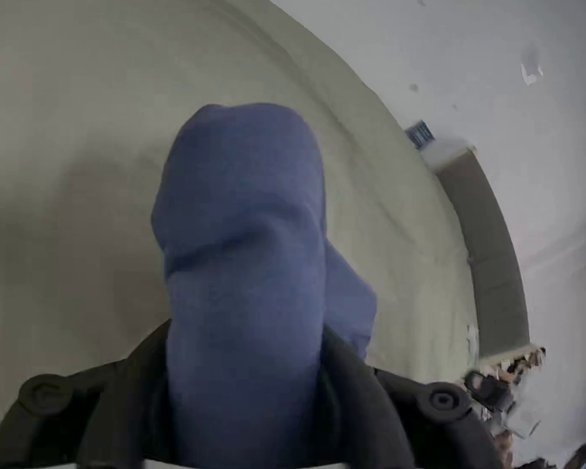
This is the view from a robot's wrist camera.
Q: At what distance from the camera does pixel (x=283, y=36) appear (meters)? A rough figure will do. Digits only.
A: 0.41
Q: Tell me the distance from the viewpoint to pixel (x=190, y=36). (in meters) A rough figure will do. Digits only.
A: 0.20
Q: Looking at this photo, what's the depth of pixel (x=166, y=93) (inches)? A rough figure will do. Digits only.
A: 6
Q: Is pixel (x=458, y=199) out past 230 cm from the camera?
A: no
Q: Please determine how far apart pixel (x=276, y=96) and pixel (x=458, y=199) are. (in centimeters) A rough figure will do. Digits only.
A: 138
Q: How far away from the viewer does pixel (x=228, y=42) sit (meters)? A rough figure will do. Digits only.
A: 0.24
